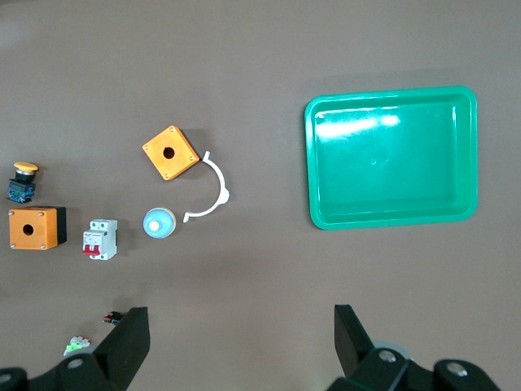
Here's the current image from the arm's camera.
Operator: Which side of the frame should the arm head for if it wants to touch the pale blue dome: right or left?
Robot: Left
Operator: Would taping a card over the left half of the image leave the green tray at (391,157) mostly uncovered?
Robot: Yes
